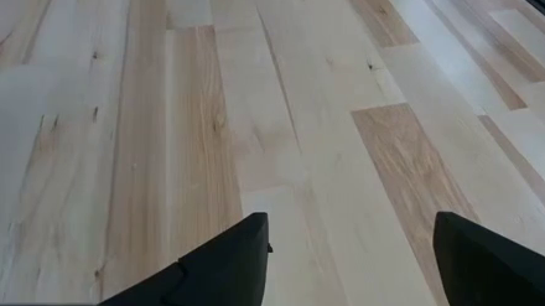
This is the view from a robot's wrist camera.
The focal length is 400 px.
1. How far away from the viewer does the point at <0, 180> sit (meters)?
0.271 m.
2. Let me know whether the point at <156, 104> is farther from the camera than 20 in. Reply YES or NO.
NO.
